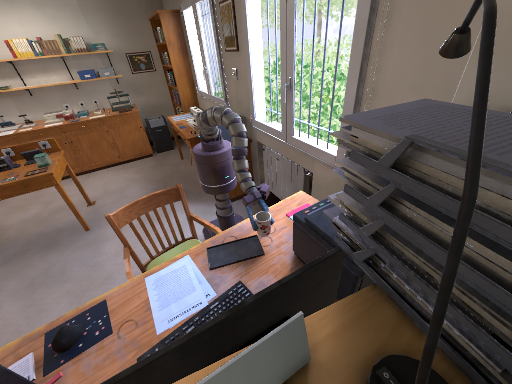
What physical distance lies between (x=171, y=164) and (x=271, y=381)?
3.98m

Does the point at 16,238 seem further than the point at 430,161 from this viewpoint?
Yes

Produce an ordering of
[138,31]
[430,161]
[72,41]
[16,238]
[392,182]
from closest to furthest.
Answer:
1. [430,161]
2. [392,182]
3. [16,238]
4. [72,41]
5. [138,31]

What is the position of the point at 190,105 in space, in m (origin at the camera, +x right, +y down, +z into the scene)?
(-1.116, -1.473, 3.795)

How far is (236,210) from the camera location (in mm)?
2691

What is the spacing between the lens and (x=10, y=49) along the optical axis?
10.068ft

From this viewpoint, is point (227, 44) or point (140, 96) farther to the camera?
point (140, 96)

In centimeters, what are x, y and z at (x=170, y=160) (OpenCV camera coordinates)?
(-154.7, -57.0, 403.1)

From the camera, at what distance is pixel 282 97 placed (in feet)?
5.67

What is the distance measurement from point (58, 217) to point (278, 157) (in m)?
2.90

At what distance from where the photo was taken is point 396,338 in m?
0.32

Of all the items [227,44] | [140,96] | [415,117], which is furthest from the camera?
[140,96]

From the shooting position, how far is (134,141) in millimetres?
3933

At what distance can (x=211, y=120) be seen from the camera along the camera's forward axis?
127.9cm

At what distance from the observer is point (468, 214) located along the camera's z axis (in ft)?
0.52

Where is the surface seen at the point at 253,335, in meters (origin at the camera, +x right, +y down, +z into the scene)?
(-0.006, 0.334, 0.518)

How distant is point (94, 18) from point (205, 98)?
213.6 cm

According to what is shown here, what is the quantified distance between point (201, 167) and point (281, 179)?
94.9 centimetres

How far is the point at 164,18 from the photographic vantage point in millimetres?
3104

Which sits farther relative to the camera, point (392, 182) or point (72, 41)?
point (72, 41)

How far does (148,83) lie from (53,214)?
2741 millimetres

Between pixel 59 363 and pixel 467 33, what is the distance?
1.37 meters

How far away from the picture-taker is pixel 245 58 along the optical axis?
2.06m
